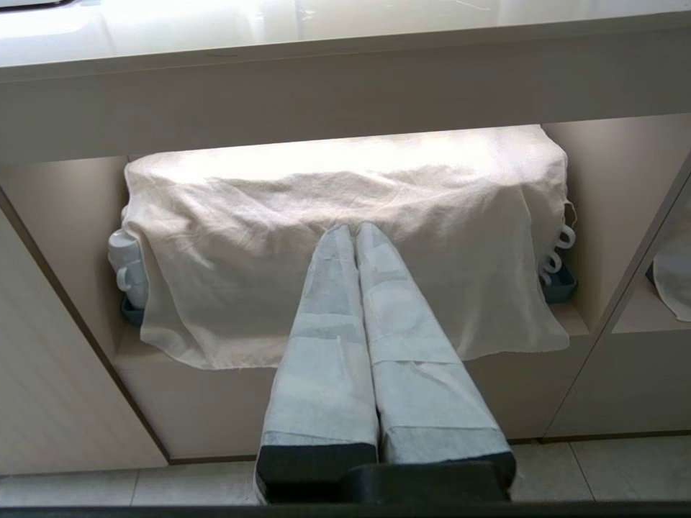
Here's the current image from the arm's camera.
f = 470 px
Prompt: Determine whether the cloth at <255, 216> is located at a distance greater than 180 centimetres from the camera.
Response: no

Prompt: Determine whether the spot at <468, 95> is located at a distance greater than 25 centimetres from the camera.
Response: yes

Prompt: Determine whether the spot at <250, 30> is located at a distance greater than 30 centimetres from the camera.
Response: yes

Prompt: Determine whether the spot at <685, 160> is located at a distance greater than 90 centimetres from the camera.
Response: no

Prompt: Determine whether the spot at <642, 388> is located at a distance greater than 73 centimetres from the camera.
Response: yes

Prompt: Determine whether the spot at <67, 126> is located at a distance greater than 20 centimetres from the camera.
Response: yes

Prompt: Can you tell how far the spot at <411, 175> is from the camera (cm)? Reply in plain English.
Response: Seen from the camera, the spot at <411, 175> lies at a depth of 79.1 centimetres.

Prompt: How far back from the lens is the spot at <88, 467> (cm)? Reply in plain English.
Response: Along the camera's viewing axis, the spot at <88, 467> is 98.6 centimetres out.

